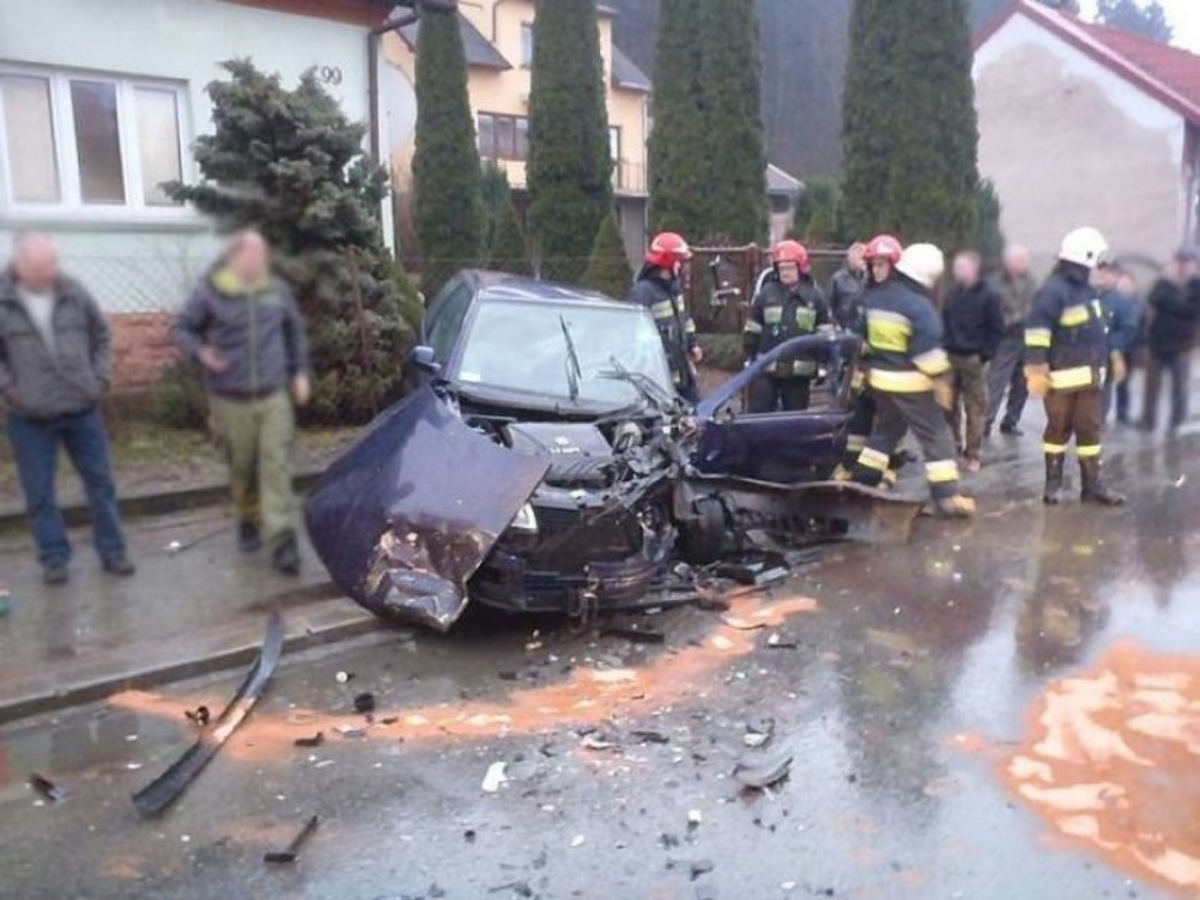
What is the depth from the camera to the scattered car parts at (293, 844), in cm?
378.9
